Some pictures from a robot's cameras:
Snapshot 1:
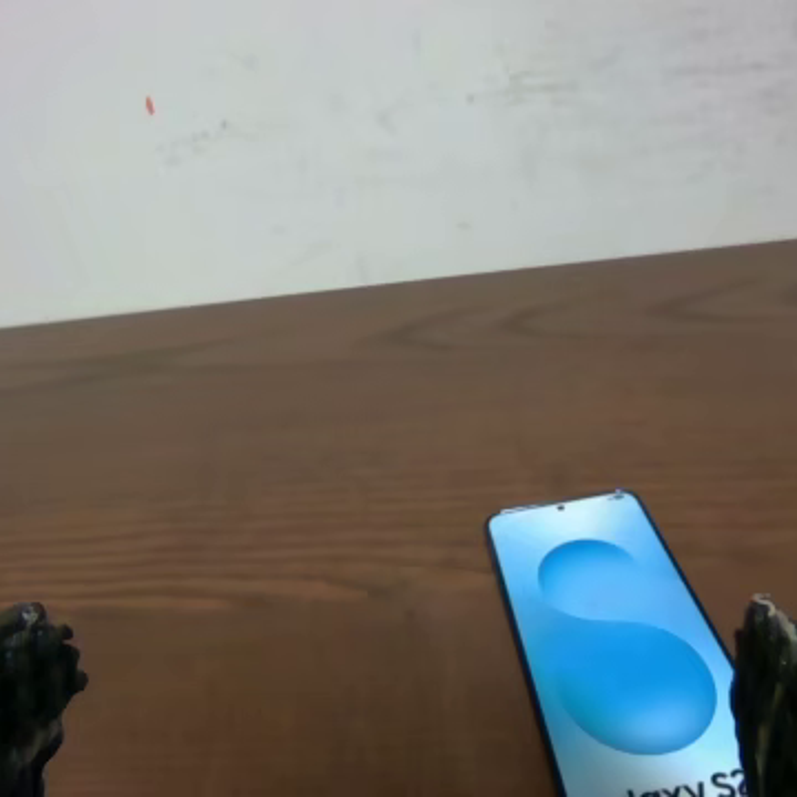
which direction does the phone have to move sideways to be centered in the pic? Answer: left
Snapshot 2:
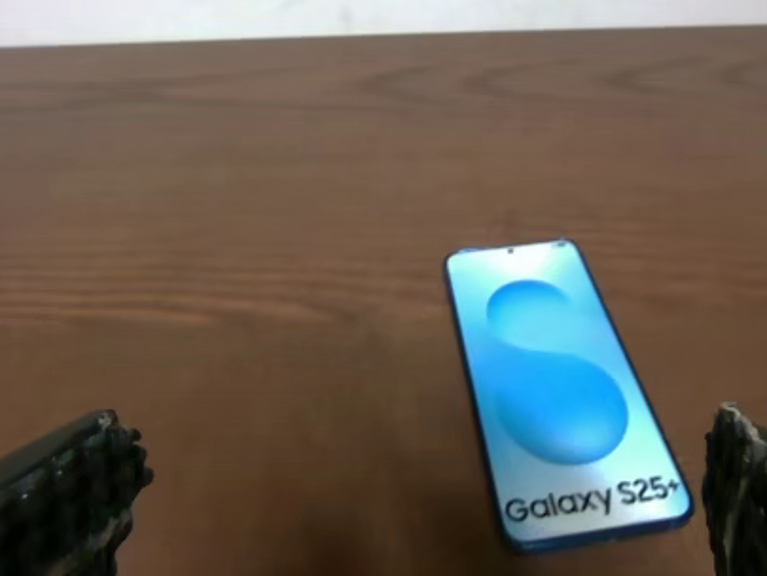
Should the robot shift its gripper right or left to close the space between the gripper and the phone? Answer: right
